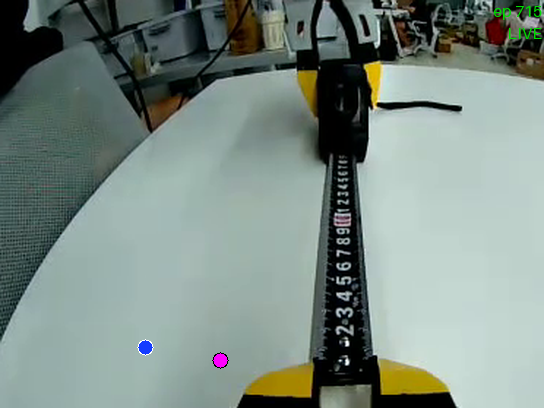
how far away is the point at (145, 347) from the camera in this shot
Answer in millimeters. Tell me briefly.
Close to 156 millimetres.
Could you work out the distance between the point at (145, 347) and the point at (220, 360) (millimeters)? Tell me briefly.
Approximately 49 millimetres.
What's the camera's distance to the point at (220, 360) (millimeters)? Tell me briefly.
Depth: 143 millimetres.
